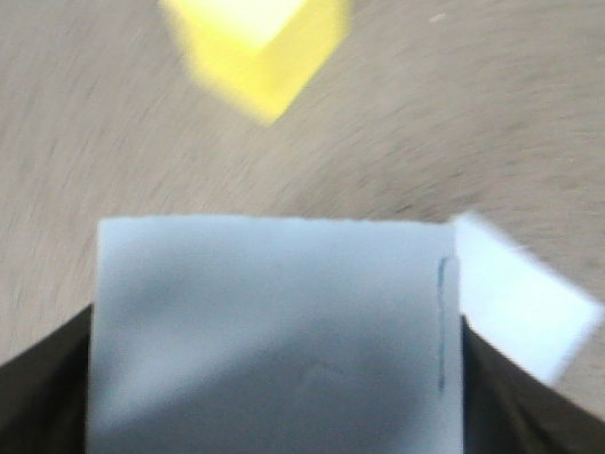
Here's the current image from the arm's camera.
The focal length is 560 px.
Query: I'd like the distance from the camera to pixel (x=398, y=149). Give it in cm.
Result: It's about 28.9 centimetres away.
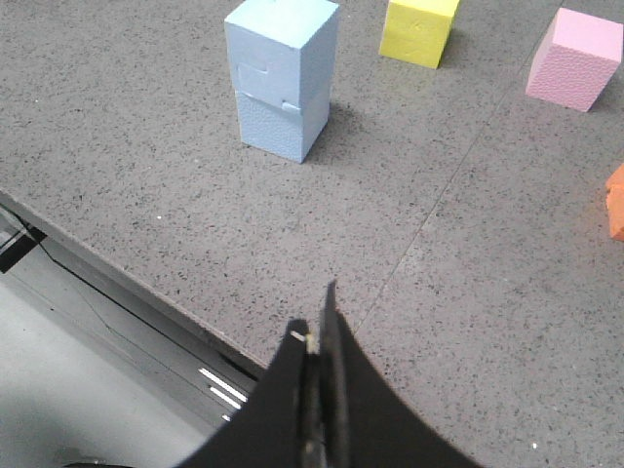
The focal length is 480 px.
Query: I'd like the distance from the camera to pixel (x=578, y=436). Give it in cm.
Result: It's about 30.0 centimetres away.
